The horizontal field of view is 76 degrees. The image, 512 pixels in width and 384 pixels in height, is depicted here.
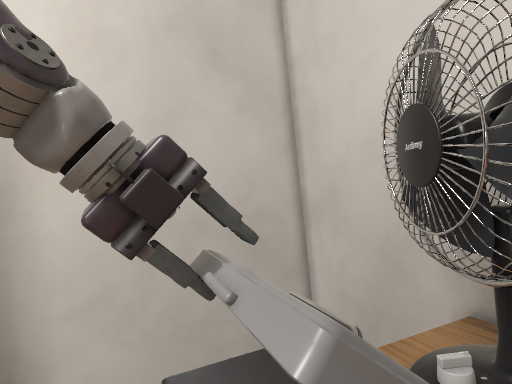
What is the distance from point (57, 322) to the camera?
769 mm

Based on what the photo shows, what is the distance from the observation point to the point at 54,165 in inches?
9.21

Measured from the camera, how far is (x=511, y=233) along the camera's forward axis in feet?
0.97

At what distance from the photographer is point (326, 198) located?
2.899ft

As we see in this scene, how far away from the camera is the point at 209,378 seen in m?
0.36

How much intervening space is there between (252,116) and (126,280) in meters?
0.57

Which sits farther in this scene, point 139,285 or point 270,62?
point 270,62

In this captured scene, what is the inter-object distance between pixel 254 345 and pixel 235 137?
1.989 feet

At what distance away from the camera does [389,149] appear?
654 millimetres

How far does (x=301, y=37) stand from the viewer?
91.8cm

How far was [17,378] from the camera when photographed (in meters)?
0.74

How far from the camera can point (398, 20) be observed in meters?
0.60

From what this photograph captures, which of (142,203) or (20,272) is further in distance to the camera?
(20,272)

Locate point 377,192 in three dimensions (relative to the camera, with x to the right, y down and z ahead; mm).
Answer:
(261, 1, 698)

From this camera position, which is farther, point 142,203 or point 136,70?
point 136,70

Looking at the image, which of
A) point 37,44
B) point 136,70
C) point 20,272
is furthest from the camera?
point 136,70

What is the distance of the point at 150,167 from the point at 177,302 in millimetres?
699

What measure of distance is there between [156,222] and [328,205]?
691mm

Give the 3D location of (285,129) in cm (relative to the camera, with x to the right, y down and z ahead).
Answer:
(9.1, -19.2, 99.9)

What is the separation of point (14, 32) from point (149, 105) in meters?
0.67

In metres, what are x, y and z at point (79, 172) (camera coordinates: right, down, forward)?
(-0.126, -0.014, 0.232)

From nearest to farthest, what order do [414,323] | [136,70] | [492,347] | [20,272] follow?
[492,347] < [414,323] < [20,272] < [136,70]

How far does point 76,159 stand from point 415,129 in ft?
0.95
